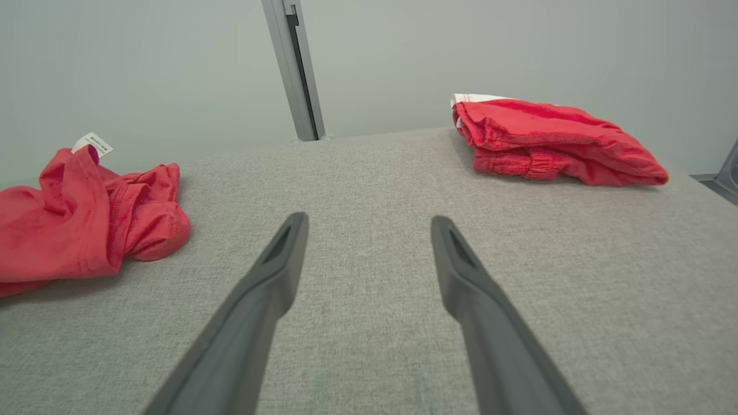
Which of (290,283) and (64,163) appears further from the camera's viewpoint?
(64,163)

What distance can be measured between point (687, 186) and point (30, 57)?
1.044 metres

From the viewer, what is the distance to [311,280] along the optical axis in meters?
0.201

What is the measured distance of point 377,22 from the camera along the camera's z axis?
55.7cm

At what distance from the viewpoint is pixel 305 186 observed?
0.962 feet

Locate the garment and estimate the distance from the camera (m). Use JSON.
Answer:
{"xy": [61, 235], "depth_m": 0.217}

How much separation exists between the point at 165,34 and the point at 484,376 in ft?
2.418

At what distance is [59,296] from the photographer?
0.212 m

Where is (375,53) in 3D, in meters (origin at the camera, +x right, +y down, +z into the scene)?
(0.011, -0.295, 0.590)

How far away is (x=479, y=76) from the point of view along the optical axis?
61.4 cm

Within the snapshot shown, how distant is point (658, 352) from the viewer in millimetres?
146

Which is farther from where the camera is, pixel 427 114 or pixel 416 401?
pixel 427 114

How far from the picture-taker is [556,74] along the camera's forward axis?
0.608m

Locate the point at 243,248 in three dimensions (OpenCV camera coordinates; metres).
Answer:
(-0.093, 0.030, 0.230)

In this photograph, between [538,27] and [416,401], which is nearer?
[416,401]

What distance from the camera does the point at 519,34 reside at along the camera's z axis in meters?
0.568

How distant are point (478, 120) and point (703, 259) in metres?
0.182

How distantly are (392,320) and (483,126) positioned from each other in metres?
0.187
